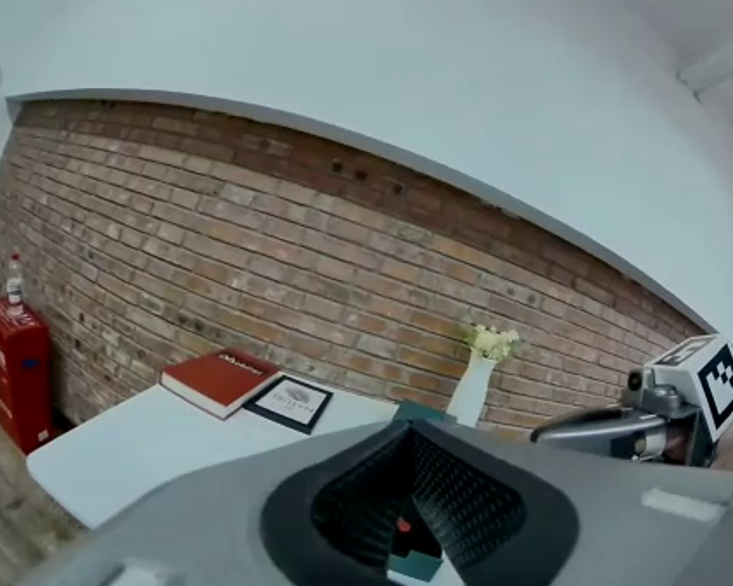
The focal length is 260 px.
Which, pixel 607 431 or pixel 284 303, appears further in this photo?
pixel 284 303

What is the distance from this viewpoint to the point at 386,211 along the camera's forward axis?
74.9 cm

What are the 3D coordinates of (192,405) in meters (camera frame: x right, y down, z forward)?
(-0.345, 0.216, 0.451)

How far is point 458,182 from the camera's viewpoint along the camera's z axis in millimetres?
666

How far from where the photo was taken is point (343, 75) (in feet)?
1.969

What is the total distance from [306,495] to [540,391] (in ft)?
3.272

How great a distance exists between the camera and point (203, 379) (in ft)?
1.645

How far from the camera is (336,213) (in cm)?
75.0

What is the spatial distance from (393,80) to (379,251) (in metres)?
0.489

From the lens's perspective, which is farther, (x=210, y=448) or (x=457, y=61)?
(x=457, y=61)

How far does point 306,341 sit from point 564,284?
2.883ft

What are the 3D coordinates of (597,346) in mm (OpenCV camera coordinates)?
(879, 210, 764)

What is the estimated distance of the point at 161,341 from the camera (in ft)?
2.498

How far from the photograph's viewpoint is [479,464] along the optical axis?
0.200 feet

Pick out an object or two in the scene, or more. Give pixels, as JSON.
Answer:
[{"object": "box", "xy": [412, 557]}]

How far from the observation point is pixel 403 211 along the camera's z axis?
749 mm

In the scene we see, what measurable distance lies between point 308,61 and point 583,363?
4.485 ft

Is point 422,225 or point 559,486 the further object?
point 422,225
